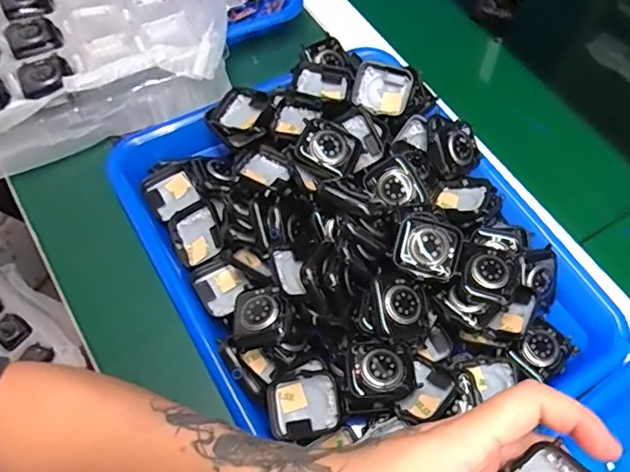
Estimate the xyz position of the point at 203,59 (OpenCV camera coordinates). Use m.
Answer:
(-0.082, -0.134, 0.438)

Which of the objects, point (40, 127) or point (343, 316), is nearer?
point (343, 316)

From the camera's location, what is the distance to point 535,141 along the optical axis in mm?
982

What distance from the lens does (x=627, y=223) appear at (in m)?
1.00

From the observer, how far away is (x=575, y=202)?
1.04 m

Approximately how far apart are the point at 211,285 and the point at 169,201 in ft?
0.27

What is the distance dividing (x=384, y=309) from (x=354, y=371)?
0.04 metres

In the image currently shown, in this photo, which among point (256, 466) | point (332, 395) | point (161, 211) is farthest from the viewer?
point (161, 211)

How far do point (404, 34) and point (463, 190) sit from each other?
545 millimetres

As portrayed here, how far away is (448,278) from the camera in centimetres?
32.2

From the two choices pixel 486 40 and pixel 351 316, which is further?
pixel 486 40

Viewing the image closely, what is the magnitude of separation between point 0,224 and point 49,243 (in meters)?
0.89

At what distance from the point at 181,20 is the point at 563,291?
1.223 feet

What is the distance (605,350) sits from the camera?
31.2 centimetres

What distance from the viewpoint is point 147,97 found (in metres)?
0.45

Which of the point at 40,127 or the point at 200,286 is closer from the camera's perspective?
the point at 200,286

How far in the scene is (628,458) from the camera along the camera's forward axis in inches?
11.59

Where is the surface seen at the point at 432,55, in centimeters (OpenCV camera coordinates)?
(19.7, -29.1, 86.6)

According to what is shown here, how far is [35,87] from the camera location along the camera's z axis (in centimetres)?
44.2

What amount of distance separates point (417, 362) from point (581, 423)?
130 millimetres

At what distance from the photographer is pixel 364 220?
0.34 metres

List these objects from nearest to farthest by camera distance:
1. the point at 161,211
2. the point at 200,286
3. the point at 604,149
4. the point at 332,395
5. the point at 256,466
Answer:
1. the point at 256,466
2. the point at 332,395
3. the point at 200,286
4. the point at 161,211
5. the point at 604,149

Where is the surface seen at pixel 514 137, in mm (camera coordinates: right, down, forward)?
(383, -186, 974)
